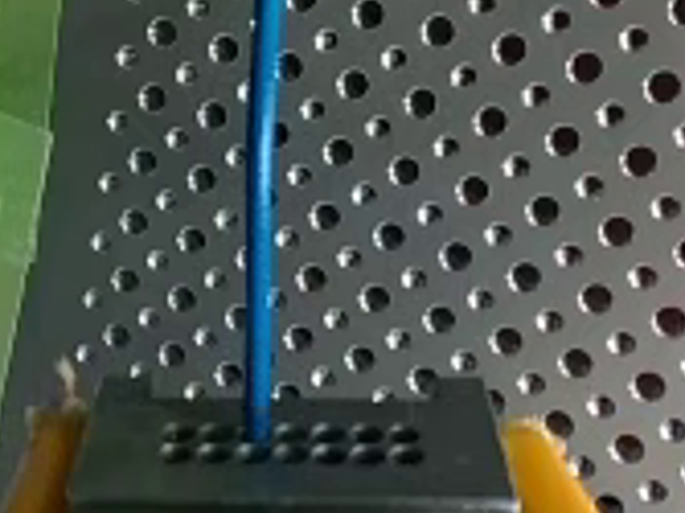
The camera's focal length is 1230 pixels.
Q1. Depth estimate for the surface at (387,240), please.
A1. About 0.361 meters

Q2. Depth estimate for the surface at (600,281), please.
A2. About 0.342 meters

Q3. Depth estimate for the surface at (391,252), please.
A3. About 0.358 meters

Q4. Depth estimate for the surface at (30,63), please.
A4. About 0.376 meters

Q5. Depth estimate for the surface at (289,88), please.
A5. About 0.353 meters

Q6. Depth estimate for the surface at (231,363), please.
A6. About 0.386 meters

